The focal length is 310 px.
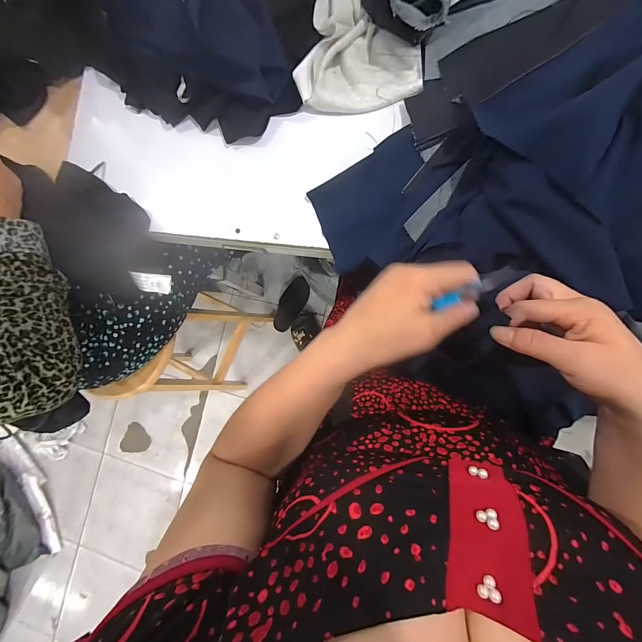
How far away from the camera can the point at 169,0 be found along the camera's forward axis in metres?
0.395

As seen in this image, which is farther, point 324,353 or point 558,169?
point 558,169

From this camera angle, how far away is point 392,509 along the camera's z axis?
191 millimetres

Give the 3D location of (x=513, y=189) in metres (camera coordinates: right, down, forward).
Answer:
(0.226, -0.153, 0.364)

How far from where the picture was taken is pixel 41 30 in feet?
1.742

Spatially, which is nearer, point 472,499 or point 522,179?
point 472,499

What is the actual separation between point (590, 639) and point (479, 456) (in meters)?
0.126

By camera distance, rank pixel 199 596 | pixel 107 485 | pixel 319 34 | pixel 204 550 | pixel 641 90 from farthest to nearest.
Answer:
pixel 107 485
pixel 319 34
pixel 641 90
pixel 204 550
pixel 199 596

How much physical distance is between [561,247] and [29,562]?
2.199 metres

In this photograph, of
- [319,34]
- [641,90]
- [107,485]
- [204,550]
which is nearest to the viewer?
[204,550]

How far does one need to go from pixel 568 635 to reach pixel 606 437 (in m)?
0.168

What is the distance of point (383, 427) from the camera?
30.3cm

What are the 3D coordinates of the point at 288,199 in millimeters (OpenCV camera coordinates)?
(-52, -197, 501)

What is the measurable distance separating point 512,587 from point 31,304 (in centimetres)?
49.7

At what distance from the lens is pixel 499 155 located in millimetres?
363

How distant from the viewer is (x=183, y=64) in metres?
0.463

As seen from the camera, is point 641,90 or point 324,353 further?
point 641,90

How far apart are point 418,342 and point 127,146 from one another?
62.5 centimetres

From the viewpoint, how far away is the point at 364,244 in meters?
0.451

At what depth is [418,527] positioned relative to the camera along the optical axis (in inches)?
7.19

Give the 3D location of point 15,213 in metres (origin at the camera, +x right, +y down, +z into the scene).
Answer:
(-0.390, -0.137, 0.397)

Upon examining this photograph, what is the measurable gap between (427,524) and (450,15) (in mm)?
625

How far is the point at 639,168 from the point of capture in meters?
0.331
